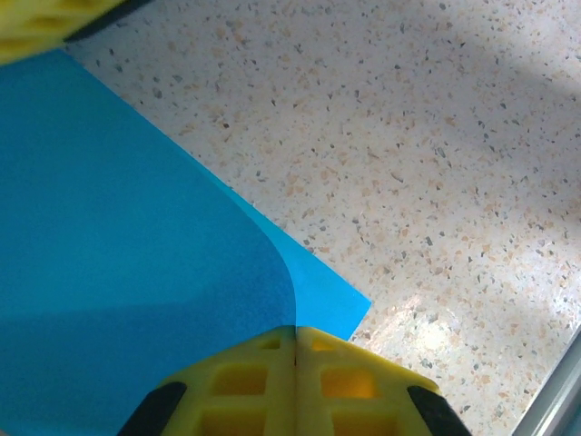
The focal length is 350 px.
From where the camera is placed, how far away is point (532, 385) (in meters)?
0.149

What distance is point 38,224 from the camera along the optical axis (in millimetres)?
109

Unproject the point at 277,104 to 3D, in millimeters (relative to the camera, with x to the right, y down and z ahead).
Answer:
(-5, -46, 143)

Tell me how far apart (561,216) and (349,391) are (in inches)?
6.19

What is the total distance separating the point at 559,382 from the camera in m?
0.152

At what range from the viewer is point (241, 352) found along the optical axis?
0.248 ft

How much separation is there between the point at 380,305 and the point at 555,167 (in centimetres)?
11.8

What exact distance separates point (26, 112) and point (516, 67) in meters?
0.217

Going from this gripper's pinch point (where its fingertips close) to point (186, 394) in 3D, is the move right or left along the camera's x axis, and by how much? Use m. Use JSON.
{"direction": "left", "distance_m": 0.019}

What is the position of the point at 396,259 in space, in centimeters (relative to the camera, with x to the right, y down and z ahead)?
(4.3, 1.7, 14.4)

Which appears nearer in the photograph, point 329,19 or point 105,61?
point 105,61

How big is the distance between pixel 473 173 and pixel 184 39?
0.449 ft

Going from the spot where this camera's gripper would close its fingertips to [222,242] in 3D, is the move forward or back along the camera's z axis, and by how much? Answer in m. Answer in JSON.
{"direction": "forward", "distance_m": 0.031}

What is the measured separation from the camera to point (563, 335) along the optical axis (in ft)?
0.516

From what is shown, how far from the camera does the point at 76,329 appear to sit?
0.107 meters

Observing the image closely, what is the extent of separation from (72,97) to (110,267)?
59mm

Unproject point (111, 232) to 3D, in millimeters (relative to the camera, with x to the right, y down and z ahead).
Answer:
(-58, 5, 114)

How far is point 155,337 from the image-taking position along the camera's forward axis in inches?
4.45

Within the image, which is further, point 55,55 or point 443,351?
point 443,351

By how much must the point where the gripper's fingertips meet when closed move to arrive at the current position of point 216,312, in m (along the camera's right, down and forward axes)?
(-0.026, -0.002, 0.027)

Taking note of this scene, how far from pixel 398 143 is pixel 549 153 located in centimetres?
8.5

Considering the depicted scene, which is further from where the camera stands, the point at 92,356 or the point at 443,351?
the point at 443,351

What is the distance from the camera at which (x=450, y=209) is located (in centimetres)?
15.5

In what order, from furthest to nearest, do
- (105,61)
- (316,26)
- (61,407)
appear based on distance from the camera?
1. (316,26)
2. (105,61)
3. (61,407)

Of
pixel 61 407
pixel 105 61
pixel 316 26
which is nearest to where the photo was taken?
pixel 61 407

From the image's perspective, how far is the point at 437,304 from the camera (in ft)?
0.475

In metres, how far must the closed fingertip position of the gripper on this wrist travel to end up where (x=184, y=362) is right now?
0.044
